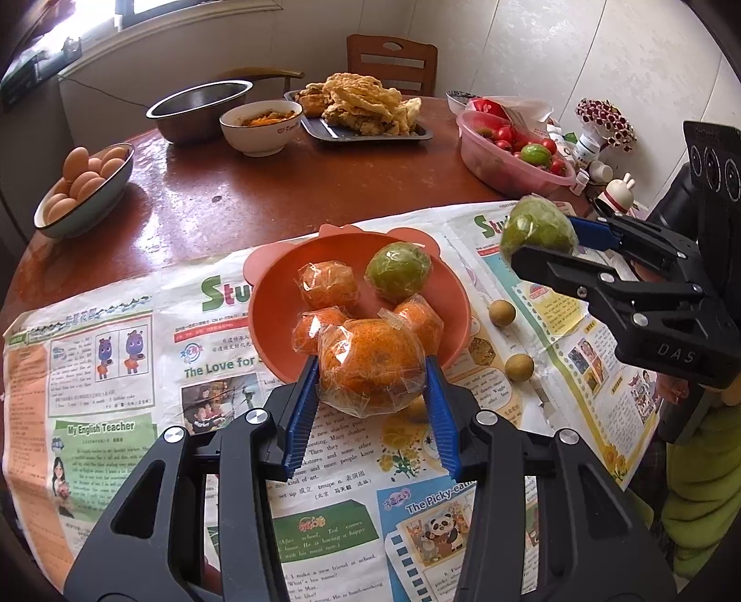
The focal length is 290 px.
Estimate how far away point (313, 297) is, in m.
0.185
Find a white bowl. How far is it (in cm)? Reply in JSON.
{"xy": [258, 141], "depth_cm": 29.6}
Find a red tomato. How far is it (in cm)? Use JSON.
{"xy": [505, 132], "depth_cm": 38.2}
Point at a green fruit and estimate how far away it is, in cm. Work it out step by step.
Pixel: (399, 268)
Opposite edges: (376, 290), (422, 250)
Apparent span = √((422 - 376)² + (290 - 250)²) = 61 px
Actual span ≈ 4.3 cm
Distance from the camera = focal length × actual span / apparent span = 290 × 4.3 / 61 = 20.4 cm
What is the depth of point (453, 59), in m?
0.839
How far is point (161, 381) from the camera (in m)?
0.158
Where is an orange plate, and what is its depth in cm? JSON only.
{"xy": [271, 268], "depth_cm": 19.6}
